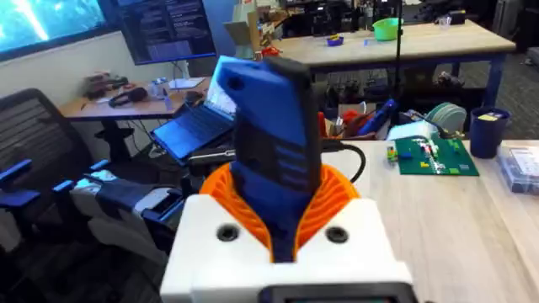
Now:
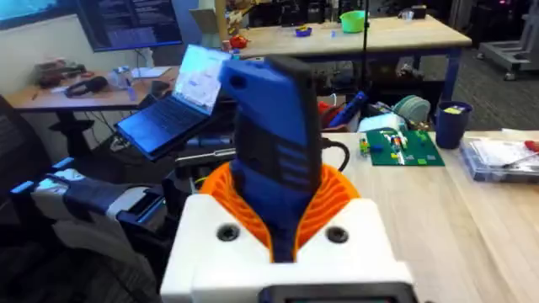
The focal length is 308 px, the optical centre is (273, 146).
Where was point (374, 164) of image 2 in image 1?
[402, 173]
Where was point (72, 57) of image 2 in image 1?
[116, 70]
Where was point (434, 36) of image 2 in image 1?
[474, 42]
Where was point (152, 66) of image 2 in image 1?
[187, 77]
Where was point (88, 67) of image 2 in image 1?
[130, 79]
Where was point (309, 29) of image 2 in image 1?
[341, 38]
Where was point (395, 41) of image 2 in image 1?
[431, 48]
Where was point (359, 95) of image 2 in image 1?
[389, 103]
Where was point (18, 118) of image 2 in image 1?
[67, 126]
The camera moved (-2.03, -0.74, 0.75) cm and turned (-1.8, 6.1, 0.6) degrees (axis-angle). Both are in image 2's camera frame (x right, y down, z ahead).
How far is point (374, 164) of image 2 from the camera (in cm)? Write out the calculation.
Match in image 1: (402, 173)
Lens distortion: small
Corrected for the turn = (402, 173) rotated by (1.8, -6.1, -0.6) degrees = (365, 161)
Disparity in x = 365 - 374 = -9 px, too small to triangulate
Depth by eye ≈ 73.7 cm
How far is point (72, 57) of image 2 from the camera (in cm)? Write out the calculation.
Match in image 1: (116, 70)
Lens distortion: small
Corrected for the turn = (116, 70) rotated by (1.8, -6.1, -0.6) degrees = (70, 56)
Disparity in x = 70 - 72 = -2 px, too small to triangulate
Depth by eye ≈ 235.1 cm
